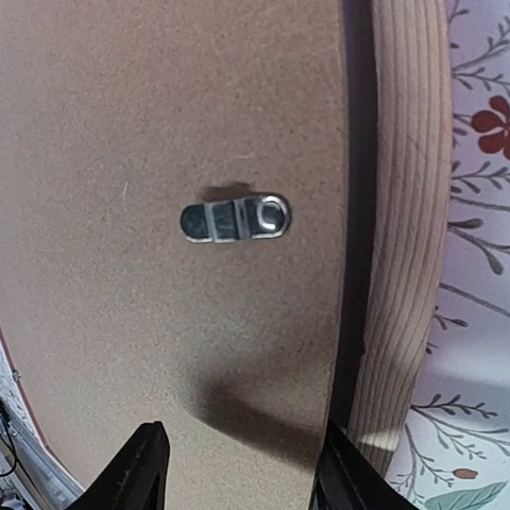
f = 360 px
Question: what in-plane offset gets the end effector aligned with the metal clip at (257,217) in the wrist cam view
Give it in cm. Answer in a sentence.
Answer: Getting the TCP in line with the metal clip at (257,217) takes 0.6 centimeters to the right and 5.7 centimeters up.

